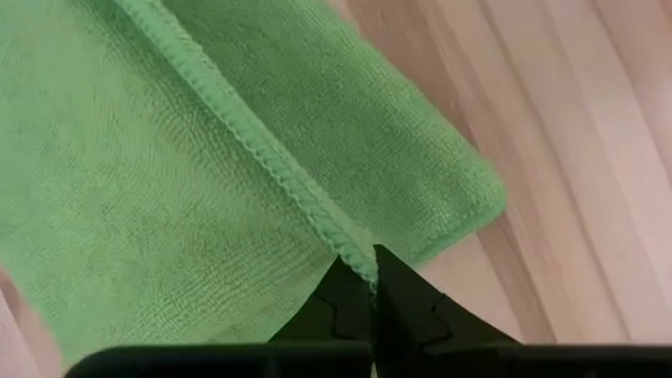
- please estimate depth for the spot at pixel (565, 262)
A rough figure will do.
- 167 mm
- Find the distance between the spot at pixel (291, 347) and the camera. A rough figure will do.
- 36 mm
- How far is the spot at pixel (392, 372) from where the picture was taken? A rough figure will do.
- 77 mm
